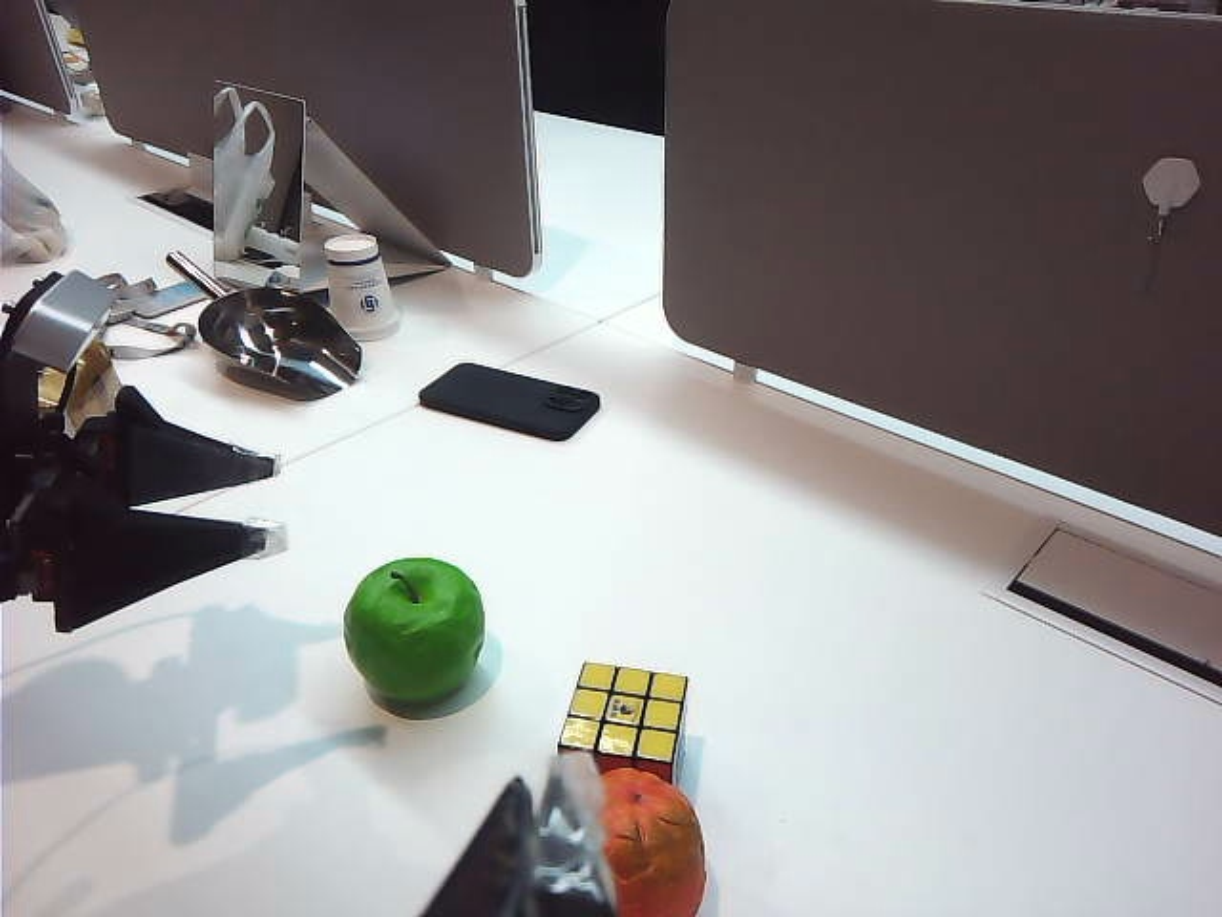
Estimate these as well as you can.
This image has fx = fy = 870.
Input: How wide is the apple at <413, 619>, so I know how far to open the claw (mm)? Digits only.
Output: 78
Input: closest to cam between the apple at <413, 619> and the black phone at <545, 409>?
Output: apple
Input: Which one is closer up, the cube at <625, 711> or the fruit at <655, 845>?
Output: fruit
